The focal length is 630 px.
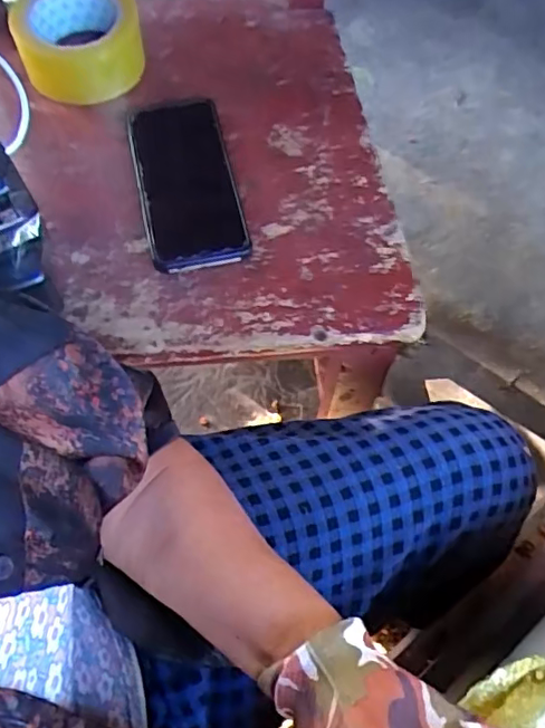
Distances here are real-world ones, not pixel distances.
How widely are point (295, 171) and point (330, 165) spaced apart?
33mm

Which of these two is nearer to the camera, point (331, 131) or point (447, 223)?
point (331, 131)

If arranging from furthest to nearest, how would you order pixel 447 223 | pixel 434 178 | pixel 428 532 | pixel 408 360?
pixel 434 178 → pixel 447 223 → pixel 408 360 → pixel 428 532

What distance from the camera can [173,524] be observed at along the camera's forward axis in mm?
329

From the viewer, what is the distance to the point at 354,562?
405 mm

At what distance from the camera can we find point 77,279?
48.4 cm

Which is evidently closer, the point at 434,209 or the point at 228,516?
the point at 228,516

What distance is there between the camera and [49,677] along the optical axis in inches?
10.92

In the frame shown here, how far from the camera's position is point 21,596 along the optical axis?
0.872 ft

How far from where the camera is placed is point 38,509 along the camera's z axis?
0.276m

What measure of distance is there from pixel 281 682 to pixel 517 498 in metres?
0.223

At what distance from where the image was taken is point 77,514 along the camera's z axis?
303 millimetres

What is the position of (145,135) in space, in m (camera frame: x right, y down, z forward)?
(-0.108, -0.194, 0.538)

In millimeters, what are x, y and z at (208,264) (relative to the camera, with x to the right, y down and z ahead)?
(-50, -78, 495)

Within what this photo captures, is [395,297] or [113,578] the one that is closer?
[113,578]

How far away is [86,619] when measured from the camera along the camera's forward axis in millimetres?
355

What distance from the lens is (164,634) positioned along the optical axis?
36.2 cm

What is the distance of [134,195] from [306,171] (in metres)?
0.149

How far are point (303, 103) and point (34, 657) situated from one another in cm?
51.6

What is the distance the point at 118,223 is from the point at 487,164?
115.4 centimetres

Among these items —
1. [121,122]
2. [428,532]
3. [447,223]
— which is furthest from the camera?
[447,223]

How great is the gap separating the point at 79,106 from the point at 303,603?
0.472m

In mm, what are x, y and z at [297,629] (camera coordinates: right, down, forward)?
(11, 121, 284)
